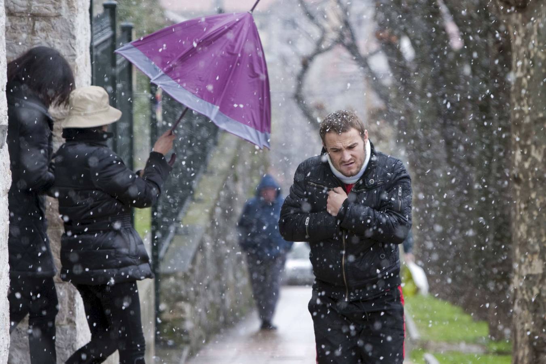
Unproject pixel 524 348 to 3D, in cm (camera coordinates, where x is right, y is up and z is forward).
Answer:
(183, -121, 1236)

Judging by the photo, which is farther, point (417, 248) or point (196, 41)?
point (417, 248)

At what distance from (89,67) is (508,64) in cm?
1052

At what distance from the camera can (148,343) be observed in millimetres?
15383

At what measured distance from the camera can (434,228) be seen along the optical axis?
3322cm

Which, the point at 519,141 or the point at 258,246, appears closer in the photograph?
the point at 519,141

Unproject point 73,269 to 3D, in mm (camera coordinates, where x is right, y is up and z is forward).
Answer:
(-1181, -515, 10023)

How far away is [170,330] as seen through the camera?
17.5 meters

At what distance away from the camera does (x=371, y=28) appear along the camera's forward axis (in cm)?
5556

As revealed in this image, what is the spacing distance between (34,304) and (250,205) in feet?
45.6

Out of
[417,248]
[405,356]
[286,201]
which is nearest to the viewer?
[286,201]

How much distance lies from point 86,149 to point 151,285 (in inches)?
249

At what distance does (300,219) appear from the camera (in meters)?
9.20

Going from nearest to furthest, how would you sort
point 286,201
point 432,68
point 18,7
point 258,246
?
1. point 286,201
2. point 18,7
3. point 258,246
4. point 432,68

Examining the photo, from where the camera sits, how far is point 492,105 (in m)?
23.0

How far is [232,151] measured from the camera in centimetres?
2783

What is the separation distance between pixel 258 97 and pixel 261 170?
29.4m

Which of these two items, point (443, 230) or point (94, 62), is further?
point (443, 230)

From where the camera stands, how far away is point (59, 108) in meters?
11.6

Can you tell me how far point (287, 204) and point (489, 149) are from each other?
13.7m

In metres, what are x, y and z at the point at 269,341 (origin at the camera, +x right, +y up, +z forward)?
(-0.04, -1.98, 21.08)

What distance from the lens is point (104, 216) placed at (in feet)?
33.1

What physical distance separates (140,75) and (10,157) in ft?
52.9
